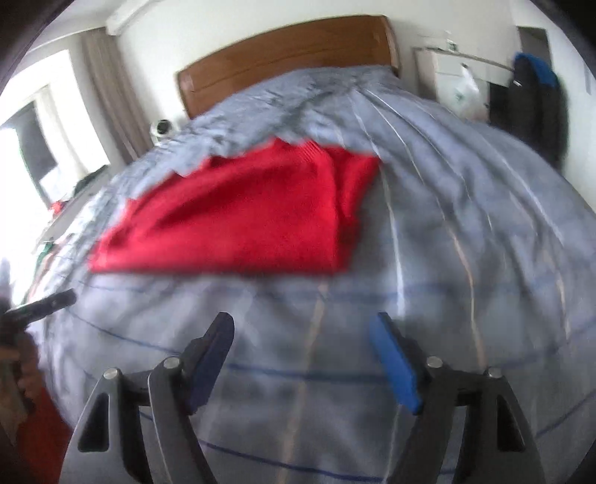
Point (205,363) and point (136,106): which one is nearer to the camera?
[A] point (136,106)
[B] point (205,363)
B
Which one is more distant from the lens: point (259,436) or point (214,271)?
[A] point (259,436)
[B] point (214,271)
B
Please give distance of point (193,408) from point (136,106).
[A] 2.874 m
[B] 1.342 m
A
